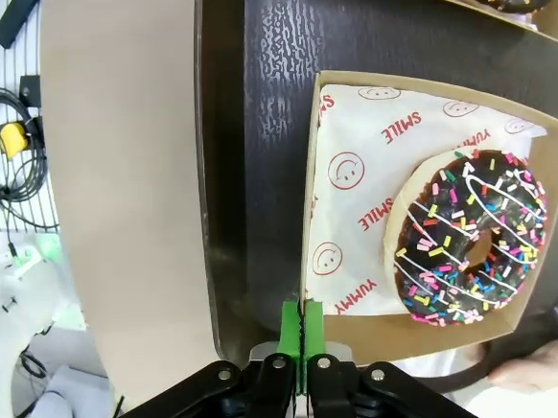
Between pixel column 133, row 311 and pixel column 181, row 21, the nearer to the camera turns out to be pixel column 181, row 21.
Out of pixel column 15, row 127 and pixel column 34, row 362, the one further from the camera is pixel column 34, row 362.
Between pixel column 119, row 234 and pixel column 133, row 311, the distance is 12.7 centimetres.
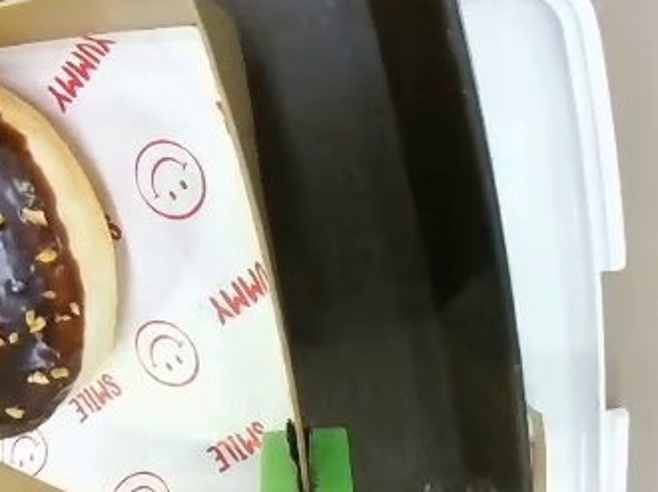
Between pixel column 100, row 104 and pixel column 545, row 116, the nearer to the camera turns out to be pixel column 100, row 104.
Out of pixel column 64, row 124 and pixel column 649, row 335, the one further from the camera is pixel column 649, row 335.
Between pixel column 657, row 317 and pixel column 545, row 116, the distance is 15.1 centimetres.
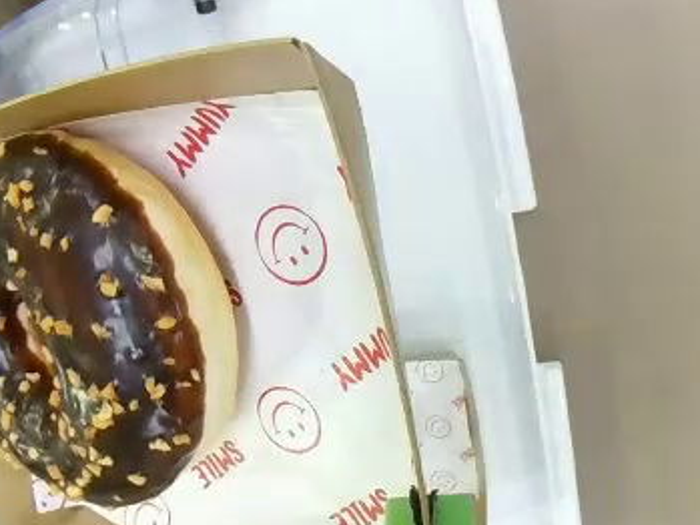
Between the donut at column 89, row 321 and the boat at column 329, row 441, the nearer to the camera turns out to be the donut.
Out of pixel column 293, row 301 and pixel column 634, row 219, the one further from the camera is pixel column 634, row 219.
Between pixel column 440, row 395 and the donut at column 89, row 321, the distance is 35.8 centimetres.
